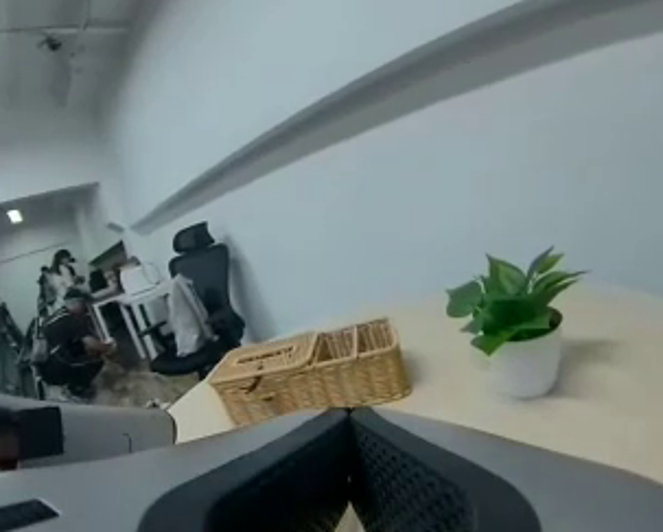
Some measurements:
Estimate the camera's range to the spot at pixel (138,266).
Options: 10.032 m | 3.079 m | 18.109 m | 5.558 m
3.079 m
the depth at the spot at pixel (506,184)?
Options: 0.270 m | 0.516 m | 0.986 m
0.986 m
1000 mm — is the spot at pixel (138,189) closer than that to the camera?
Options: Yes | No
No
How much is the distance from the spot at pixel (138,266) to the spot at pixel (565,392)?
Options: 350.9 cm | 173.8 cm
350.9 cm
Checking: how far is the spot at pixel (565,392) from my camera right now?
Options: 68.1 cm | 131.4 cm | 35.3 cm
35.3 cm
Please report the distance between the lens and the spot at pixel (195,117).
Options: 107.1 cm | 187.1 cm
187.1 cm
